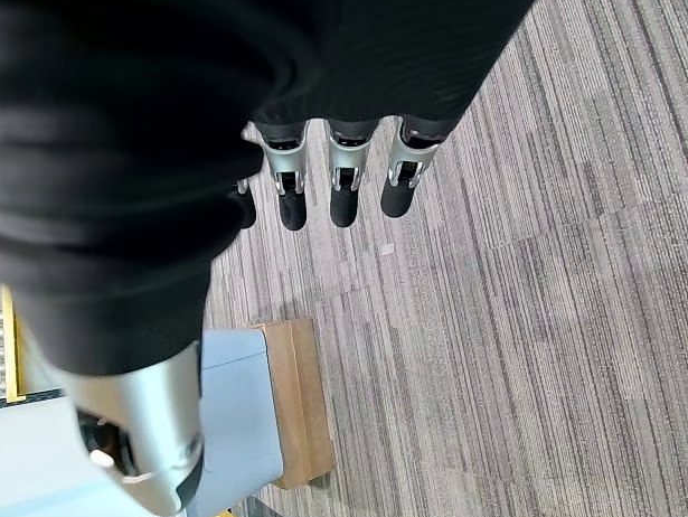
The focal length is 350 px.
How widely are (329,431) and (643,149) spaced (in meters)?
0.94

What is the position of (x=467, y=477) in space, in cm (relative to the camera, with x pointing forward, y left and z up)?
(70.0, -24.2, -43.3)

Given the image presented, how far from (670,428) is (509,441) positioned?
23.1 cm

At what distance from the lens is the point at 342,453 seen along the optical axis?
982 mm

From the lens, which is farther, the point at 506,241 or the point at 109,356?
the point at 506,241

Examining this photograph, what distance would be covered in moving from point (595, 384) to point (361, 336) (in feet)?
1.58

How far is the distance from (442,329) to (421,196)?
0.895ft

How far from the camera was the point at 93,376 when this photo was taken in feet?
0.19

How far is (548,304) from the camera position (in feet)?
1.89

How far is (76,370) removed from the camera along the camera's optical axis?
58 mm

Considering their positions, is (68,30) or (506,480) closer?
(68,30)

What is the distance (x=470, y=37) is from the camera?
2.66 inches

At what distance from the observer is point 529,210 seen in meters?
0.59

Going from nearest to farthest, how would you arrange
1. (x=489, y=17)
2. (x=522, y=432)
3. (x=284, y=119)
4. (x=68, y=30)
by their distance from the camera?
(x=68, y=30)
(x=489, y=17)
(x=284, y=119)
(x=522, y=432)

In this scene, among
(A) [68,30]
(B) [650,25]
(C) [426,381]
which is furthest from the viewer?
(C) [426,381]

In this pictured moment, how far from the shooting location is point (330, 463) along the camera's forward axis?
3.249 ft

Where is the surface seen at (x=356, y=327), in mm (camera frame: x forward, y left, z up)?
(906, -31, -178)

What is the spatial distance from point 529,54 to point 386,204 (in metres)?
0.56

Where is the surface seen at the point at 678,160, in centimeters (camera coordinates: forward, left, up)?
(46.4, -41.2, 12.0)

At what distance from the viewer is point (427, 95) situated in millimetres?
83

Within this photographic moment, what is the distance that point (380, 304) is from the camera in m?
0.84

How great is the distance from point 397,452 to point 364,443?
0.381 feet
